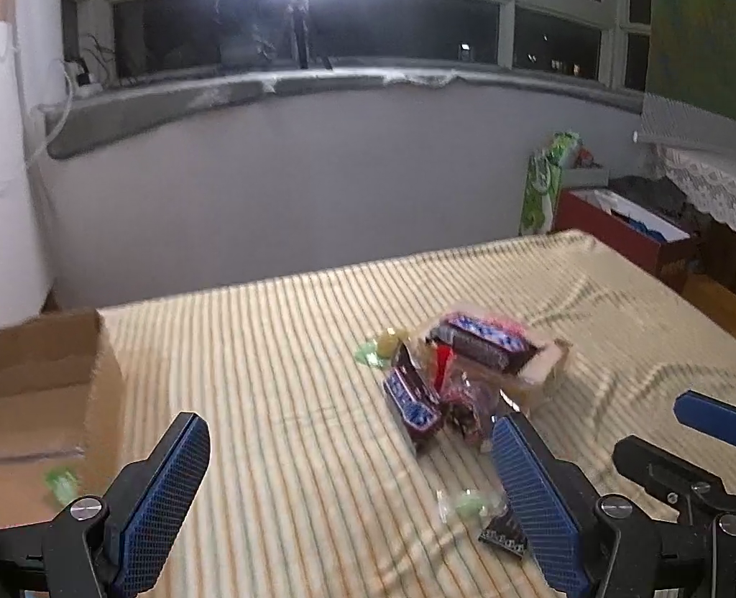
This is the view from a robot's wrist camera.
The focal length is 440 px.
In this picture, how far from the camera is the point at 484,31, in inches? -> Somewhere near 60 inches.
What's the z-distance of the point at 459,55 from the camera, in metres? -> Around 1.55 metres.
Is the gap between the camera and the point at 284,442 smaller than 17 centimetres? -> No
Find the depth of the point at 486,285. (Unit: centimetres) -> Somewhere near 44 centimetres.
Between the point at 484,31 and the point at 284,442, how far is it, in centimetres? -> That's roughly 180 centimetres.
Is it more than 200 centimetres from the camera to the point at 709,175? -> No
